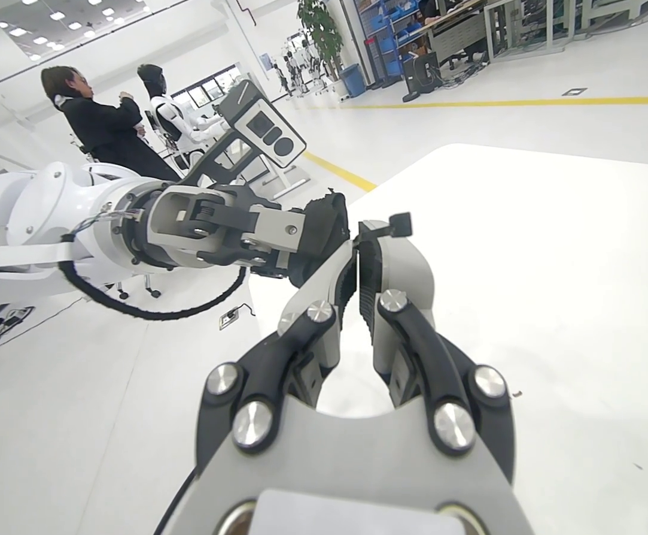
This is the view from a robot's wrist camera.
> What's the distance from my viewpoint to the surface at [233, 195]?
About 17.4 centimetres.
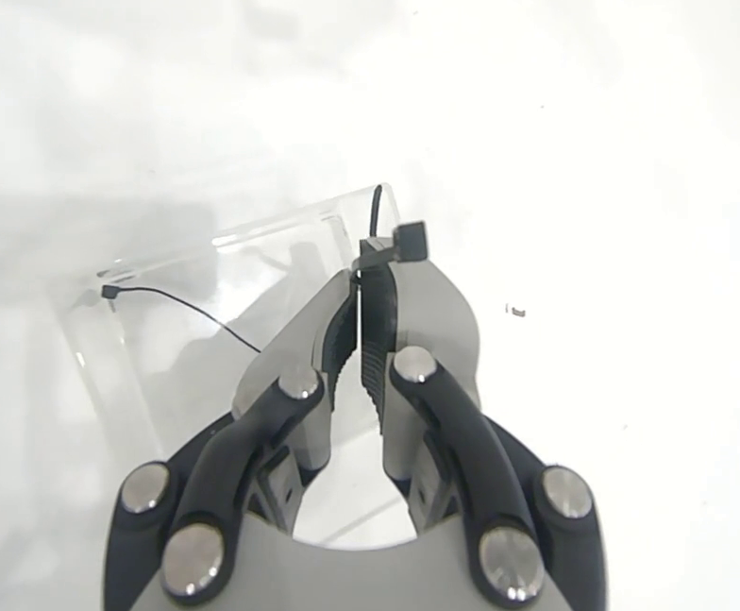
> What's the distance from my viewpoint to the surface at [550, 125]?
About 20.1 centimetres.
